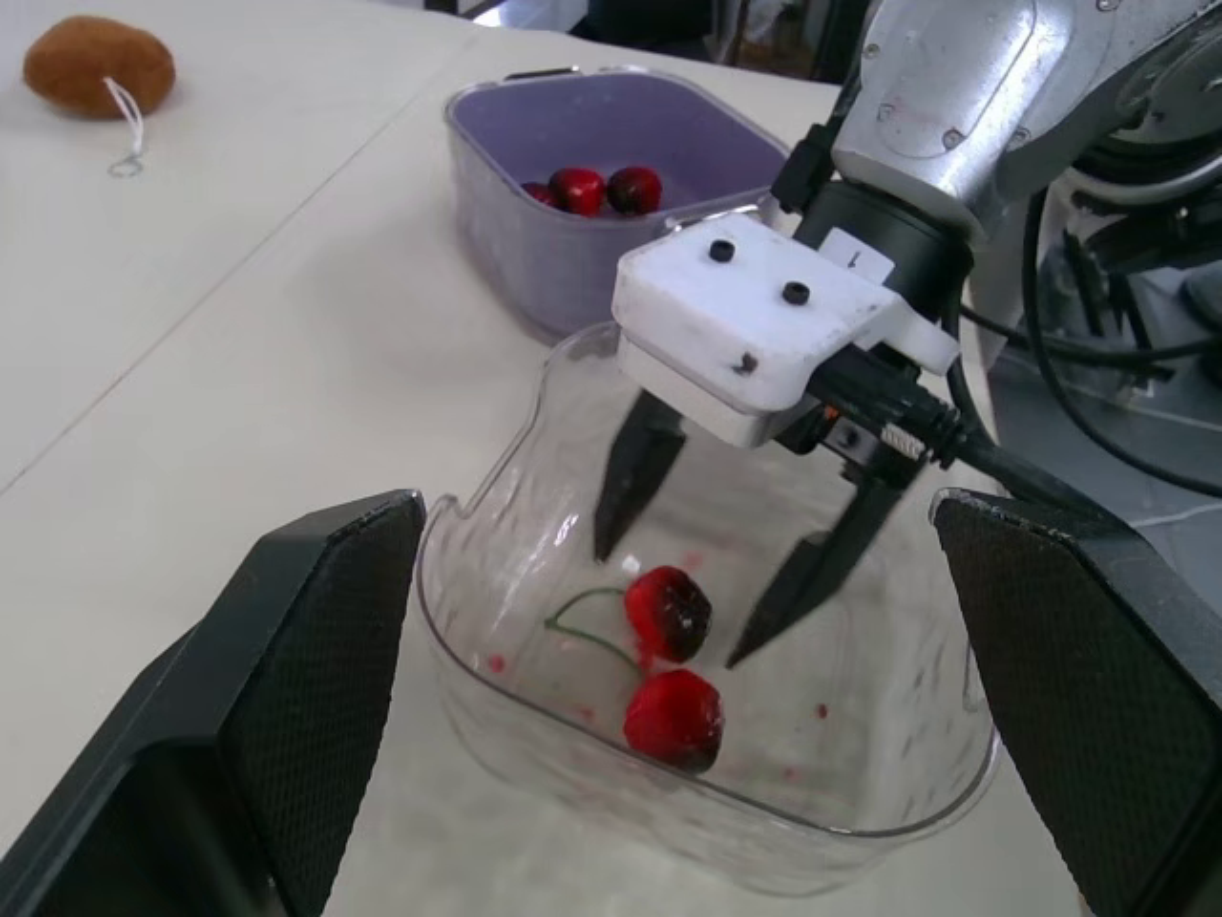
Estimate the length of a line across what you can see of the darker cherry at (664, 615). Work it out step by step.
Physical size ≈ 2.7 cm
Endpoints: (630, 627), (709, 602)
Apparent size = √((709 - 630)² + (627 - 602)²) = 83 px
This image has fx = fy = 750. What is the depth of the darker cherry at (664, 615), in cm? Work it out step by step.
Distance from the camera = focal length · physical size / apparent size = 750 · 2.7 / 83 = 24.4 cm
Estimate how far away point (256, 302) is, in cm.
36.4
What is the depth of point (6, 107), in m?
0.466
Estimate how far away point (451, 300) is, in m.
0.378
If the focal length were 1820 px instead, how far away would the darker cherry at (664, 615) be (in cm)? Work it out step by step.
Distance from the camera = focal length · physical size / apparent size = 1820 · 2.7 / 83 = 59.2 cm
